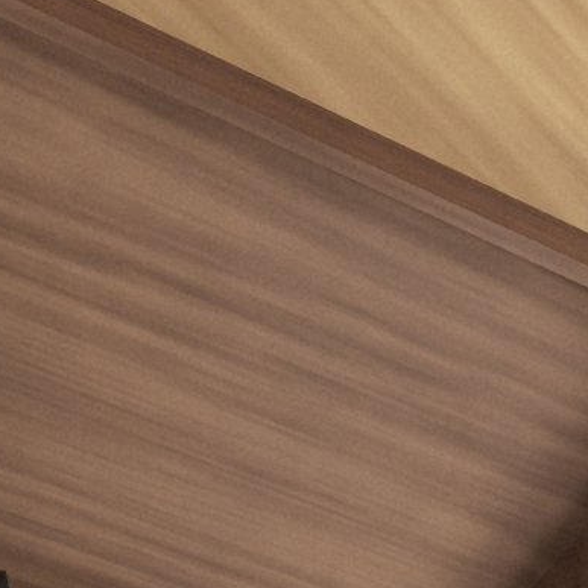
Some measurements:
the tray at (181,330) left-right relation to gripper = left
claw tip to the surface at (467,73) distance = 84 mm
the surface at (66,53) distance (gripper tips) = 92 mm
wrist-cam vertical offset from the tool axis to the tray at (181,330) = 4 mm up
